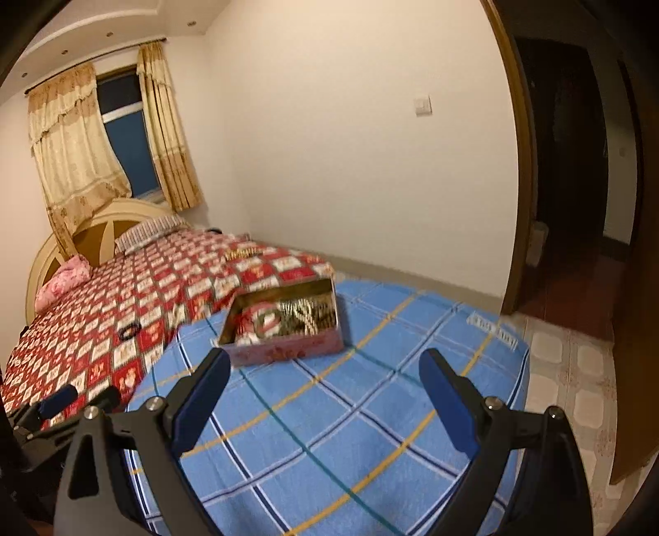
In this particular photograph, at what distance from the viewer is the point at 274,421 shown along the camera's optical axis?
0.937ft

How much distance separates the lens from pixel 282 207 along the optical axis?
6.720ft

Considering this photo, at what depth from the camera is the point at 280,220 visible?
7.068 feet

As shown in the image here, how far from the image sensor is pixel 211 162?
2.15m

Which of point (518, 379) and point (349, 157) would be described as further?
point (349, 157)

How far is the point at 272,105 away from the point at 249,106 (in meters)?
0.33

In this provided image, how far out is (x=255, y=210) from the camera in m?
2.36

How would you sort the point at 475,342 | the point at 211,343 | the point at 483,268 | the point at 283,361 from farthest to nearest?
the point at 483,268 → the point at 211,343 → the point at 283,361 → the point at 475,342

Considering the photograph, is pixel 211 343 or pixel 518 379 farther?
pixel 211 343

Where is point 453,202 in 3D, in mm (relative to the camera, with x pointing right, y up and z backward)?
(642, 384, -1068)

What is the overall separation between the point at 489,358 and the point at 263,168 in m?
2.12

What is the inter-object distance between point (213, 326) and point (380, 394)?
34.5cm

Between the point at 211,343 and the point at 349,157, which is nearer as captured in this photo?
the point at 211,343

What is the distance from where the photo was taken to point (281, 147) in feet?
5.54

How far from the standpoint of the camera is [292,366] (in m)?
0.37

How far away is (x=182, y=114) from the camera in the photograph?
1.76 meters

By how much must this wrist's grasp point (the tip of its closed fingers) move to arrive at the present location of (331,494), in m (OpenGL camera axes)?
(0.009, -0.178, -0.057)

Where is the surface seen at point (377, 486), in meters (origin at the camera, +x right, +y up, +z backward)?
(0.055, -0.204, -0.186)

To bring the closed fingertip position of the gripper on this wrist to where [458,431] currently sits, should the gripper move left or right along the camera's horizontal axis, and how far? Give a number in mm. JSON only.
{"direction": "right", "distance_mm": 49}

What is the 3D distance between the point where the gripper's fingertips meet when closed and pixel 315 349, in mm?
251

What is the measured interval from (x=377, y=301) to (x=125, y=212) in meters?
2.25

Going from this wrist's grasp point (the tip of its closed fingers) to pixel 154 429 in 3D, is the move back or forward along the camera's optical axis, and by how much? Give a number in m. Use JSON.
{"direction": "back", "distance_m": 0.071}

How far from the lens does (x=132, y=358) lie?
1.447 ft

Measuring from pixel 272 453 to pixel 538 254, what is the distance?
195.8cm

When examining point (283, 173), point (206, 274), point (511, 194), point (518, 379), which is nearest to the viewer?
point (518, 379)

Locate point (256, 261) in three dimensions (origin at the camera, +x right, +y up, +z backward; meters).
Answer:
(-0.207, 0.064, -0.777)

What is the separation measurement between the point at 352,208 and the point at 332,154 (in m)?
0.37
